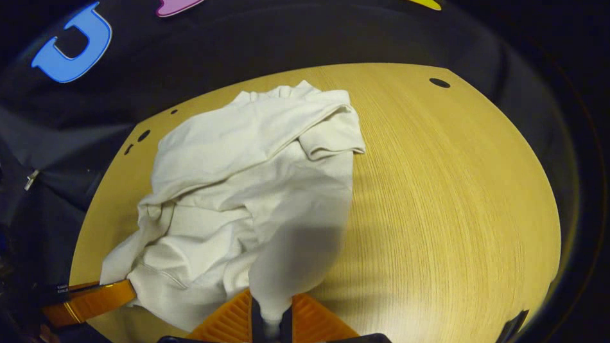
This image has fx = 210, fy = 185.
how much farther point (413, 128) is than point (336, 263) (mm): 113
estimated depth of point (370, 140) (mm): 305
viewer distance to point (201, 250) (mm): 209
